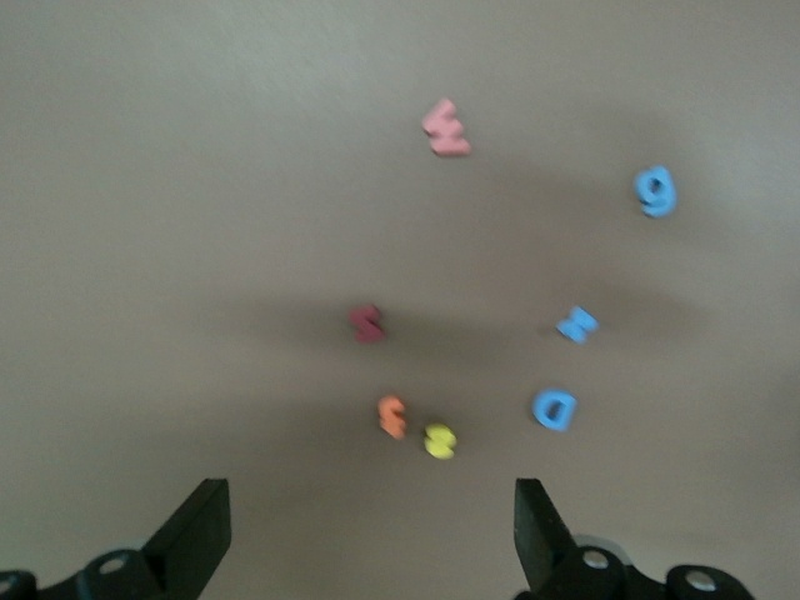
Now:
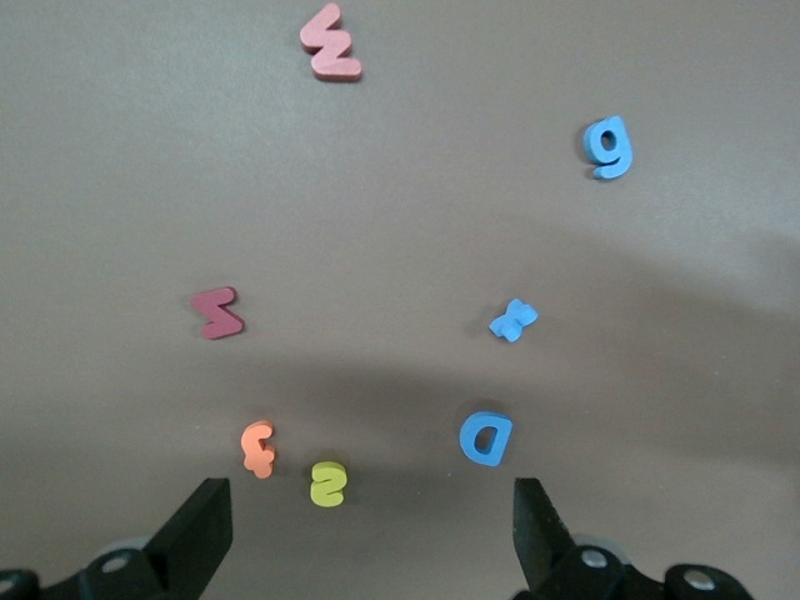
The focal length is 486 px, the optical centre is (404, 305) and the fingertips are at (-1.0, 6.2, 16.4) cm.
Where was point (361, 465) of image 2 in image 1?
[463, 428]
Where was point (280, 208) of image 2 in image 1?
[408, 248]
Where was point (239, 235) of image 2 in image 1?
[379, 269]
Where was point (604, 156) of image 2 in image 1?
[652, 200]
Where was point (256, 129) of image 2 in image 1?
[391, 193]
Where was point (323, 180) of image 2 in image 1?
[439, 227]
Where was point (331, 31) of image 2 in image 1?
[446, 120]
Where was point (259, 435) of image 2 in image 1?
[391, 407]
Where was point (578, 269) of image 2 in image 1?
[628, 285]
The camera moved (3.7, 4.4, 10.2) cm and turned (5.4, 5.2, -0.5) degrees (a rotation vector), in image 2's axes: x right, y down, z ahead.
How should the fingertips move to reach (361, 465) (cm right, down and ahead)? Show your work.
Match in image 1: (463, 428)
Lens distortion: small
With the camera's turn undone = (463, 428) rotated by (-5.4, -5.2, 0.5) degrees = (418, 477)
Shift in x = 418 - 361 = 57 px
Pixels from centre = 418 - 404 = 14 px
Depth = (focal length * move right - pixels from centre * move ahead) / shift = (486 * 3.7 - 14 * 10.2) / 57 = (1798.2 - 142.8) / 57 = 1655.4 / 57 = 29.0 cm
Right of the camera = (x - centre x) * depth / focal length = (361 - 404) * 29.0 / 486 = -2.6 cm
Down from the camera = (y - centre y) * depth / focal length = (465 - 305) * 29.0 / 486 = 9.5 cm
Offset = (right, down, depth) - fingertips = (-2.6, 9.5, 29.0) - (-1.0, 6.2, 16.4) = (-1.6, 3.3, 12.6) cm
Would closing now pinch that exact spot? no
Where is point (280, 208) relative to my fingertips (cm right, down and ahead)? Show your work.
Match in image 1: (408, 248)
Lens distortion: small
With the camera's turn undone = (408, 248) rotated by (-5.4, -5.2, 0.5) degrees = (364, 294)
Shift in y = 294 - 208 = 86 px
Pixels from centre = 294 - 305 = -11 px
Depth = (focal length * move down - pixels from centre * move ahead) / shift = (486 * 4.4 - (-11) * 10.2) / 86 = (2138.4 - (-112.2)) / 86 = 2250.6 / 86 = 26.2 cm
Right of the camera = (x - centre x) * depth / focal length = (280 - 404) * 26.2 / 486 = -6.7 cm
Down from the camera = (y - centre y) * depth / focal length = (208 - 305) * 26.2 / 486 = -5.2 cm
Offset = (right, down, depth) - fingertips = (-6.7, -5.2, 26.2) - (-1.0, 6.2, 16.4) = (-5.7, -11.4, 9.8) cm
Would closing now pinch that exact spot? no
